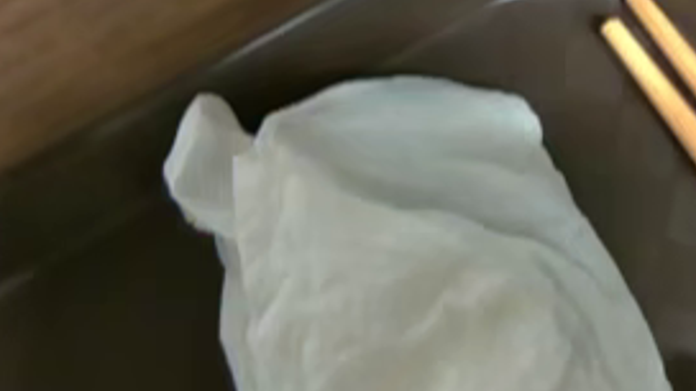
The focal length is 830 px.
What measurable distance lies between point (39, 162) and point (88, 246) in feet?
0.065

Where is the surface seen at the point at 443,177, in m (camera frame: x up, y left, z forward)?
(0.003, -0.017, 0.143)

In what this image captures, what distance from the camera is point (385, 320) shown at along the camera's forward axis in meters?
0.131

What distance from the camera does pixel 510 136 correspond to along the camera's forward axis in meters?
0.148

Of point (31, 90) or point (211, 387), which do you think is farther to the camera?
point (31, 90)

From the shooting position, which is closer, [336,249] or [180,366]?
[336,249]

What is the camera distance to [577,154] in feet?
0.512

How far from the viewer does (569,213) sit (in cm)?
14.3

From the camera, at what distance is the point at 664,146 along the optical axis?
0.505 ft

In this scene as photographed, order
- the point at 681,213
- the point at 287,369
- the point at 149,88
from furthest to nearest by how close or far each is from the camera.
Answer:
the point at 149,88 → the point at 681,213 → the point at 287,369

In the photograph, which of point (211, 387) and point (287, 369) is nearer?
point (287, 369)

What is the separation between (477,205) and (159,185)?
0.063 m

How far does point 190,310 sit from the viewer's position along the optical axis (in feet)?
0.525

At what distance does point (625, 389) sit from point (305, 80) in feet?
0.274

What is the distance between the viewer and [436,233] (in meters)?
0.136

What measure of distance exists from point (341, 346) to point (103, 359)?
2.05 inches

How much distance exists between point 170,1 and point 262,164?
54mm

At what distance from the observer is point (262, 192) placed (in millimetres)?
140

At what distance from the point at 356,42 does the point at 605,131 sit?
0.052 meters

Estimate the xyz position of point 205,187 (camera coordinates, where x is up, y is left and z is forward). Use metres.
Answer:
(0.001, 0.023, 0.144)

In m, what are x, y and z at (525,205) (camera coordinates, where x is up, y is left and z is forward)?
(-0.002, -0.031, 0.142)

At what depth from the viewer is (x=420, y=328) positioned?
0.131m

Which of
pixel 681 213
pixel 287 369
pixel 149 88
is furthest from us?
pixel 149 88
